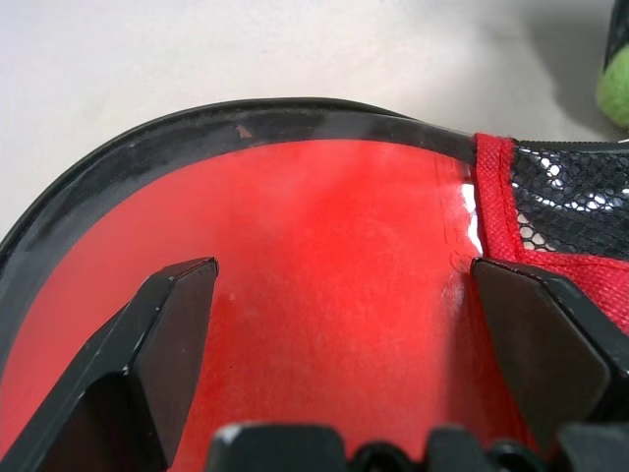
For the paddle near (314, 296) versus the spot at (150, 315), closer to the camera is the spot at (150, 315).
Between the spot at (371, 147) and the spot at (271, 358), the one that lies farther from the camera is the spot at (371, 147).
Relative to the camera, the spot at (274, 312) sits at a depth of 107 millimeters.
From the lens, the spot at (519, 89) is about 154 millimeters away.
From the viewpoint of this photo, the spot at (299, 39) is 194 millimeters away.
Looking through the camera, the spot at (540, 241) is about 109 millimeters away.
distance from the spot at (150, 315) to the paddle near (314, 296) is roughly 50 millimeters
